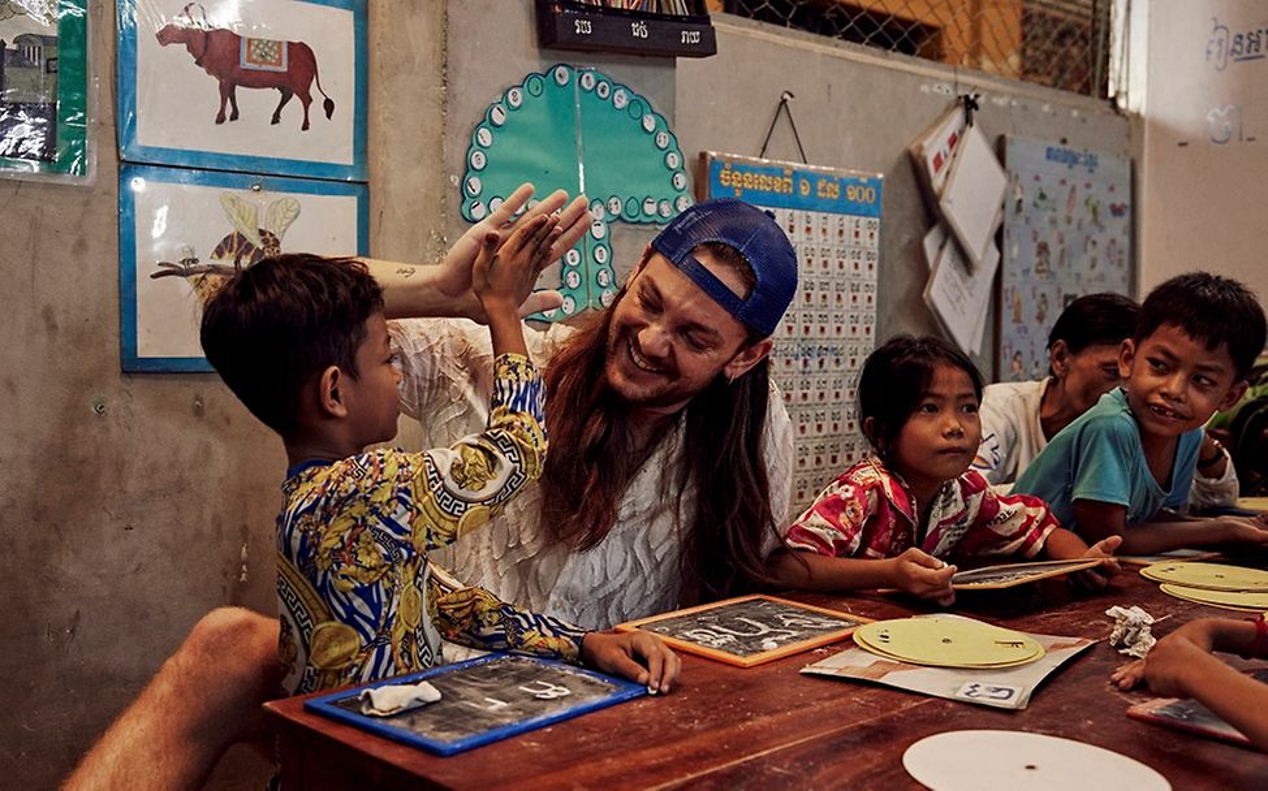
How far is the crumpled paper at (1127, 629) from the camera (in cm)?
151.7
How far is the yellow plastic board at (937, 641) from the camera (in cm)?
148.5
